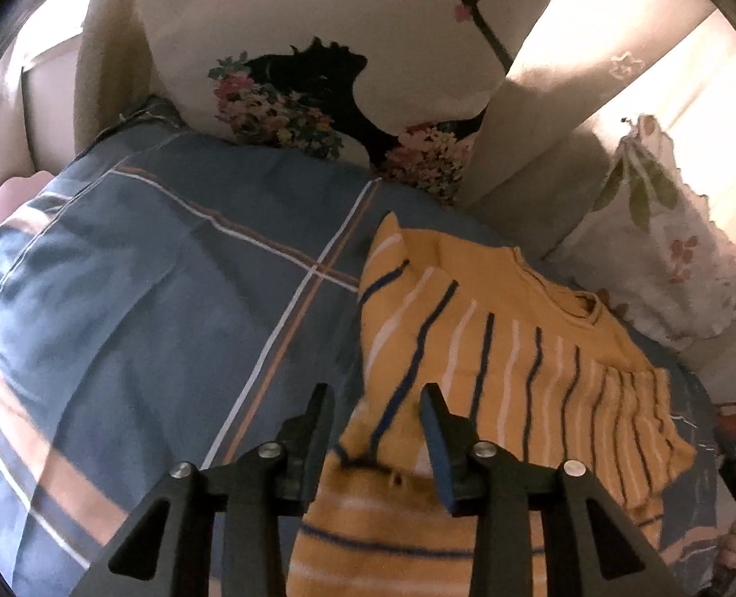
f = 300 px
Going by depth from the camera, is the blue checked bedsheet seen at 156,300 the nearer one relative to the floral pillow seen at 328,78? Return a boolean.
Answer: true
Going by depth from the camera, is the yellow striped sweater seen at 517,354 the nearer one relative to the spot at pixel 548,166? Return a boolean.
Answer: true
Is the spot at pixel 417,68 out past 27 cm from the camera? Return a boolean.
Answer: false
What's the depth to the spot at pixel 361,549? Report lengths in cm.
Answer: around 10.0 cm
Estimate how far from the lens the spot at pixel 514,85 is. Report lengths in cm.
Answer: around 22.7 cm
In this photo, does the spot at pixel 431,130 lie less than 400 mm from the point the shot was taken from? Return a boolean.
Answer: true
